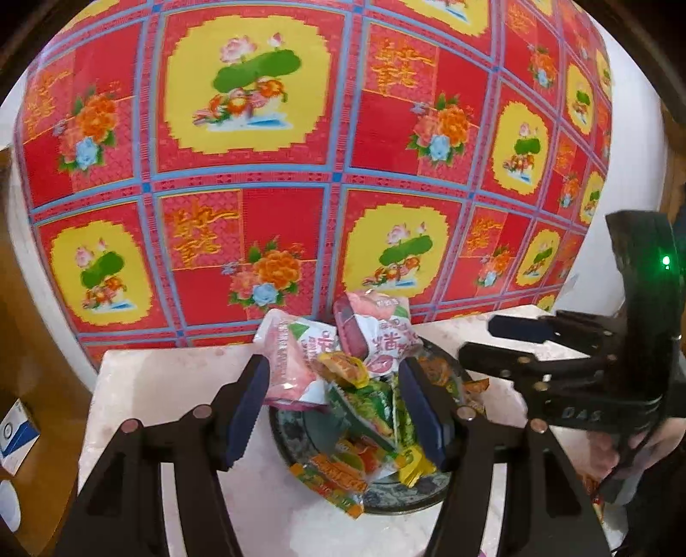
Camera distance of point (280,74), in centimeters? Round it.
13
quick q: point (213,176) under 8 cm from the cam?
no
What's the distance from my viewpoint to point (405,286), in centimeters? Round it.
28
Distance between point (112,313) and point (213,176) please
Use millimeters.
174
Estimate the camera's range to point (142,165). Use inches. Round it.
5
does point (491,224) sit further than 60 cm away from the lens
no
